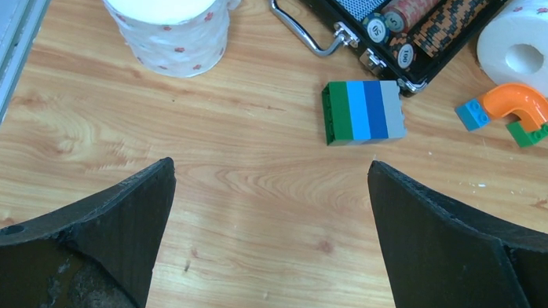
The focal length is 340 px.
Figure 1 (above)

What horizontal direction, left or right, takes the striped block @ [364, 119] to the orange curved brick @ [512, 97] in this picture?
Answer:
right
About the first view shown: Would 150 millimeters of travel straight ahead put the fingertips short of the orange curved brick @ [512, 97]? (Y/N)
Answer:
Y
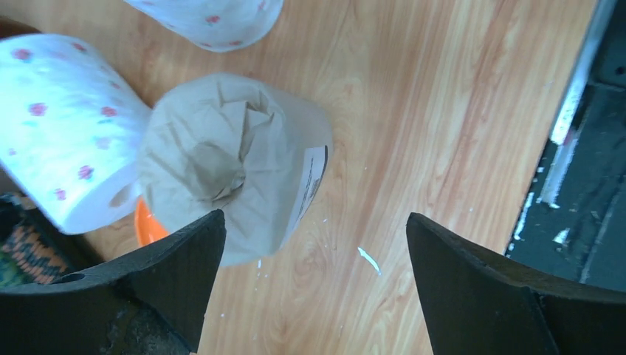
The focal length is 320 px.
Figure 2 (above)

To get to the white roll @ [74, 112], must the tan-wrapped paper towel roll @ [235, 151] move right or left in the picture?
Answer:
left
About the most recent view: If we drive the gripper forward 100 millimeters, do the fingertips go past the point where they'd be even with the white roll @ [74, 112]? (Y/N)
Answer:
Y
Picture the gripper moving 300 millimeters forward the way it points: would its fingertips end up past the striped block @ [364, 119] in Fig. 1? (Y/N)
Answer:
Y
